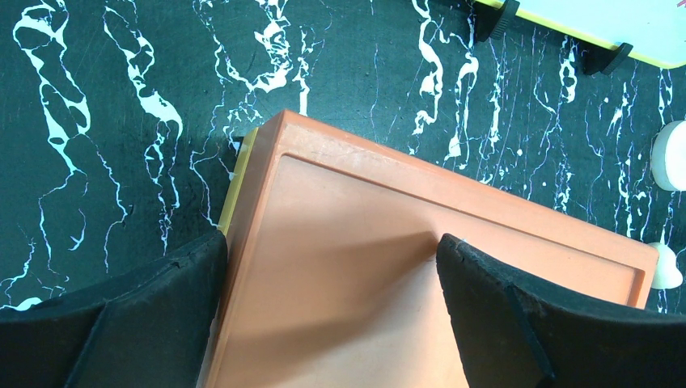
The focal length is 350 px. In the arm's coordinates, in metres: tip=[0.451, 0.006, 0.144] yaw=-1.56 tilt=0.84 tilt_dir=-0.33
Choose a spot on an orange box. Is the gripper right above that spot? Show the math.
Orange box: at (341, 210)
Where the gripper would land: (331, 238)
Error right in the picture ≈ -0.002 m
Error up in the picture ≈ 0.015 m
Picture right, in the arm's axes = (cos(yaw), sin(yaw)) = (cos(-1.56), sin(-1.56)) = (0.011, -1.000)
Picture up, in the arm's axes = (-sin(yaw), cos(yaw)) = (1.000, 0.011)
Move = error right × picture right + error up × picture up = -0.002 × (0.011, -1.000) + 0.015 × (1.000, 0.011) = (0.015, 0.002) m
Goal = tip + move = (0.451, 0.006) + (0.015, 0.002) = (0.466, 0.008) m
Distance to move = √(0.015² + 0.002²) = 0.015 m
Lined up (within 0.02 m)? 0.015 < 0.02, so yes
